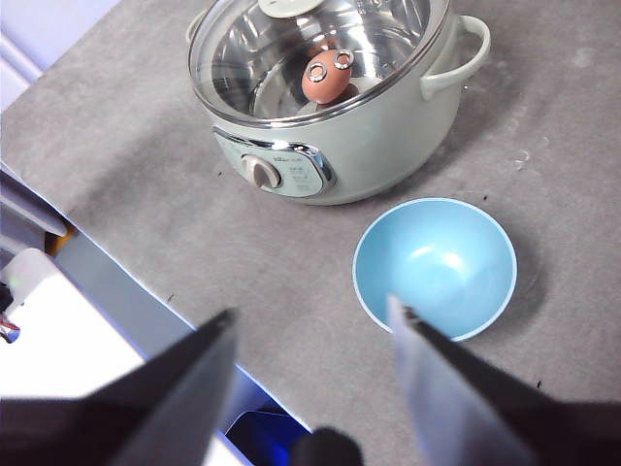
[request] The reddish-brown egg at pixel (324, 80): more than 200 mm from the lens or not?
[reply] yep
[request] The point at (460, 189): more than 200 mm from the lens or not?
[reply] yep
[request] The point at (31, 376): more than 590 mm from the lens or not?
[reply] nope
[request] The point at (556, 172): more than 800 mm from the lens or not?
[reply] nope
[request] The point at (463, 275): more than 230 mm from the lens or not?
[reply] yep
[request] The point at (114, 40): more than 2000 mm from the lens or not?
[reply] nope
